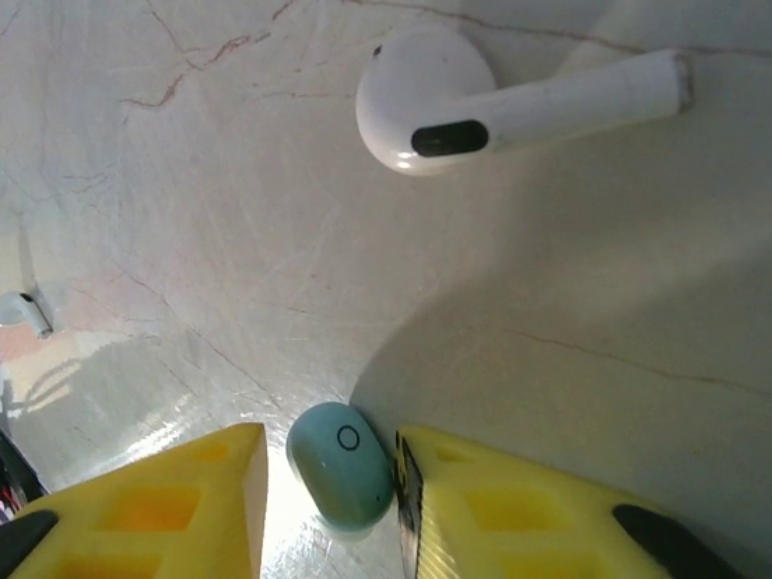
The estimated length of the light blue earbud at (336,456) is 2.1 cm.
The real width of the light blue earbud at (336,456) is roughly 1.4 cm.
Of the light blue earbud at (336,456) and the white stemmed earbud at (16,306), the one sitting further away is the white stemmed earbud.
